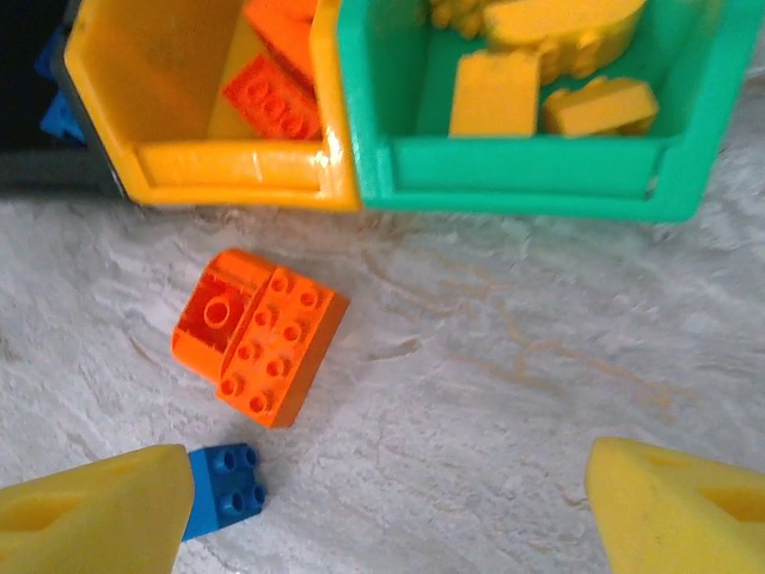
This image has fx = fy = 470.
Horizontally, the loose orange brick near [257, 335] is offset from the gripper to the left.
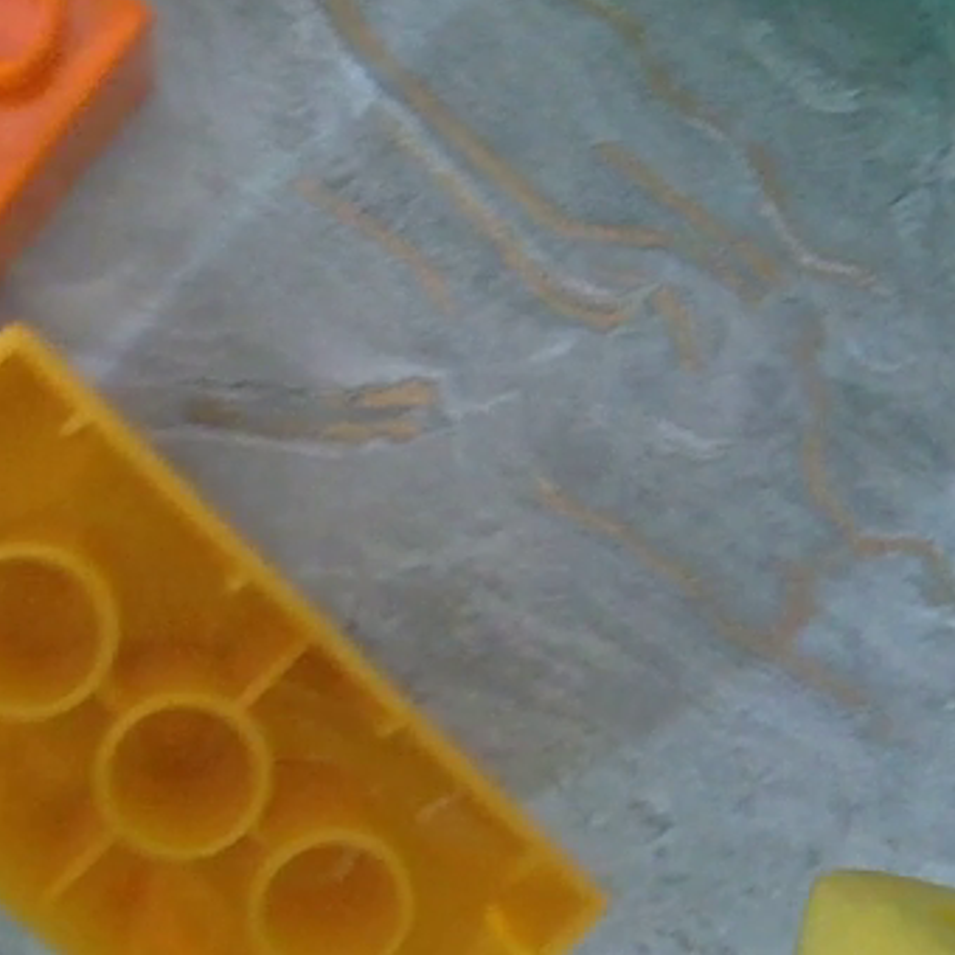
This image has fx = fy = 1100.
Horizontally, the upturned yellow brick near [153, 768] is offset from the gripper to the left.
